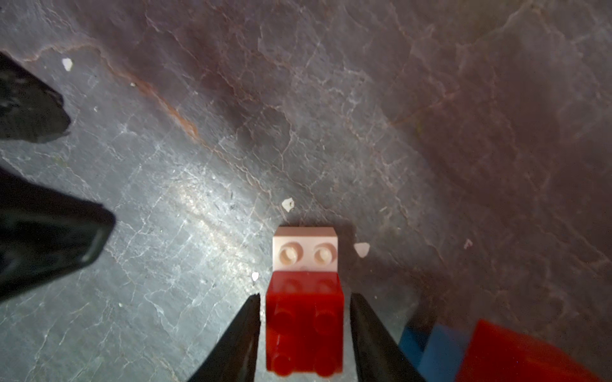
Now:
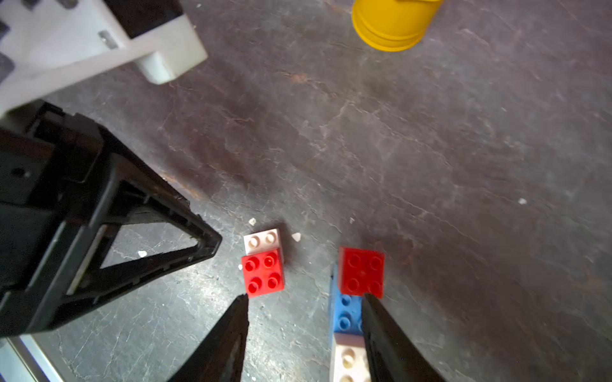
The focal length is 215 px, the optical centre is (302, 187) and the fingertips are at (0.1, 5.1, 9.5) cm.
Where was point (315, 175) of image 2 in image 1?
[423, 145]
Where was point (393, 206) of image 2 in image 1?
[550, 236]
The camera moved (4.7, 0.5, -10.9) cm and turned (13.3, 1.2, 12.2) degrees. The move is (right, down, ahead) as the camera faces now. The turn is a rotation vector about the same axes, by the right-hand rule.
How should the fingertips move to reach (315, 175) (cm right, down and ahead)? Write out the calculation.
In image 1: (423, 145)
Lens distortion: small
With the camera's turn undone = (423, 145) rotated by (-13.3, -1.2, -12.2) degrees = (408, 172)
Disparity in x = 408 - 315 = 93 px
Pixels from centre = 408 - 302 = 106 px
Depth = (focal length * move right - pixels from centre * move ahead) / disparity = (215 * 4.7 - 106 * (-10.9)) / 93 = (1010.5 - (-1155.4)) / 93 = 2165.9 / 93 = 23.3 cm
Right of the camera = (x - centre x) * depth / focal length = (315 - 302) * 23.3 / 215 = 1.4 cm
Down from the camera = (y - centre y) * depth / focal length = (175 - 187) * 23.3 / 215 = -1.3 cm
Offset = (right, down, depth) - fingertips = (1.4, -1.3, 23.3) - (0.1, 5.1, 9.5) = (1.3, -6.4, 13.8) cm
Between the fingers? no
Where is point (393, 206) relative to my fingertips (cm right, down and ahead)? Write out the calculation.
In image 1: (550, 236)
Lens distortion: small
With the camera's turn undone = (550, 236) rotated by (-13.3, -1.2, -12.2) degrees = (562, 233)
Disparity in x = 562 - 393 = 169 px
Pixels from centre = 562 - 302 = 260 px
Depth = (focal length * move right - pixels from centre * move ahead) / disparity = (215 * 4.7 - 260 * (-10.9)) / 169 = (1010.5 - (-2834)) / 169 = 3844.5 / 169 = 22.7 cm
Right of the camera ~ 9.6 cm
Down from the camera ~ 1.8 cm
Offset = (right, down, depth) - fingertips = (9.6, 1.8, 22.7) - (0.1, 5.1, 9.5) = (9.5, -3.3, 13.2) cm
Between the fingers? no
